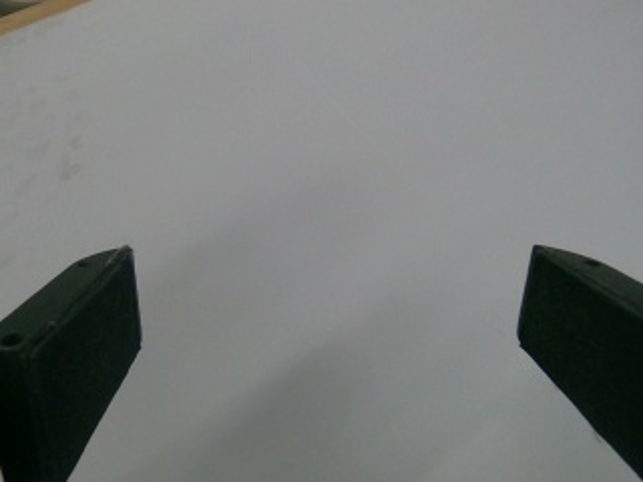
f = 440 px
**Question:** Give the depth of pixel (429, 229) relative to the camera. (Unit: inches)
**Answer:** 7.0

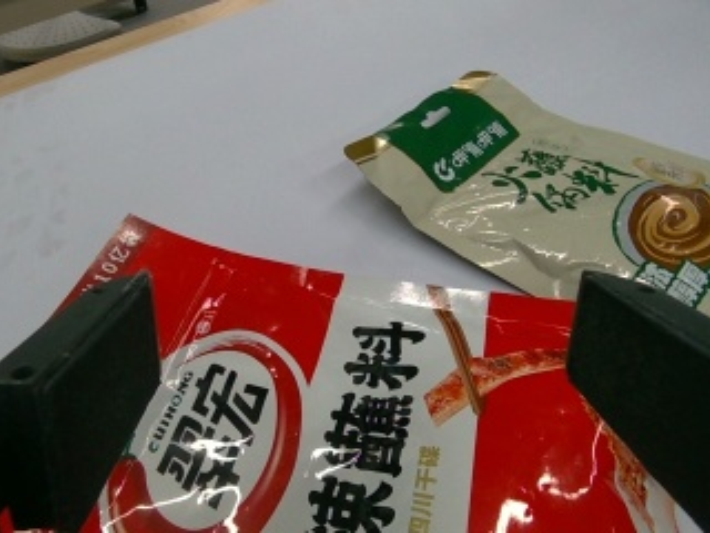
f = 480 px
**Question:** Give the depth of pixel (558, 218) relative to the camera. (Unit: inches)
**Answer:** 8.4

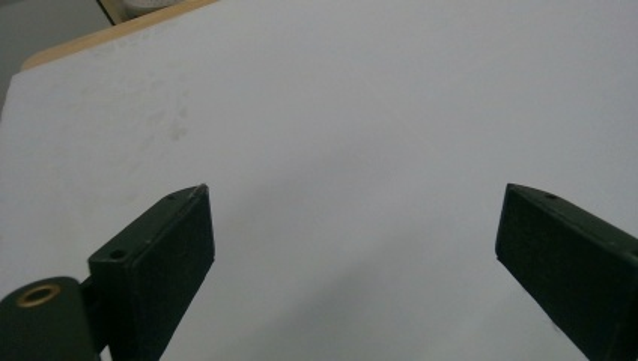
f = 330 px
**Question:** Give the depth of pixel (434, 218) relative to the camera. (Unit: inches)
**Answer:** 6.4

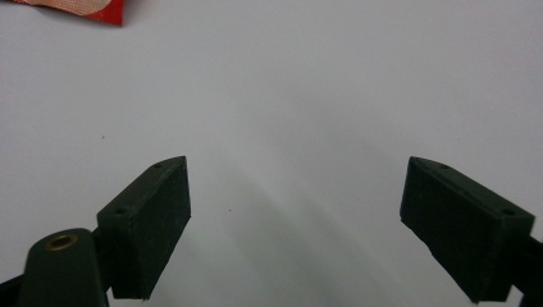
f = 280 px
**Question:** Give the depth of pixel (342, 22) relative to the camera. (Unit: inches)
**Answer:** 8.5

